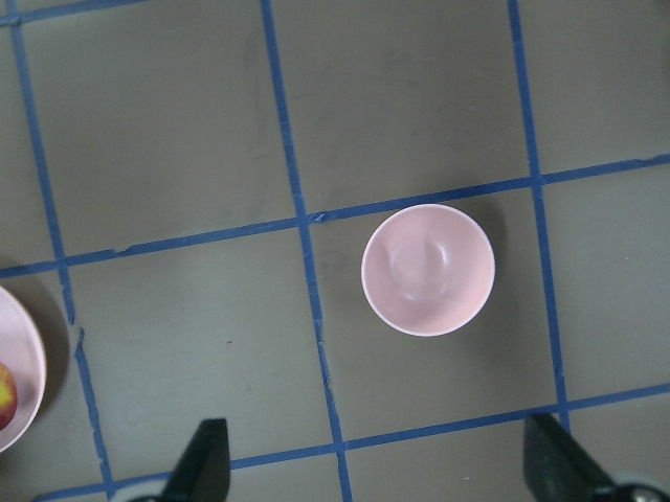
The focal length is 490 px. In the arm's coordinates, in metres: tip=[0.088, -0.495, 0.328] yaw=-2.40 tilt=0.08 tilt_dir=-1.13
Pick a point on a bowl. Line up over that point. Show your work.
Bowl: pixel (429, 261)
Going straight down, the gripper lands at: (345, 299)
Offset right in the picture ~ 0.084 m
Offset up in the picture ~ 0.037 m
Picture right, in the arm's axes = (cos(yaw), sin(yaw)) = (cos(-2.40), sin(-2.40)) = (-0.737, -0.675)
Picture up, in the arm's axes = (-sin(yaw), cos(yaw)) = (0.675, -0.737)
Move = offset right * picture right + offset up * picture up = 0.084 * (-0.737, -0.675) + 0.037 * (0.675, -0.737) = (-0.037, -0.084) m
New position = tip + move = (0.088, -0.495) + (-0.037, -0.084) = (0.051, -0.579) m
Length of the move = sqrt((-0.037)**2 + (-0.084)**2) = 0.092 m
Lined up before the move (within 0.02 m)? 0.092 >= 0.02, so no
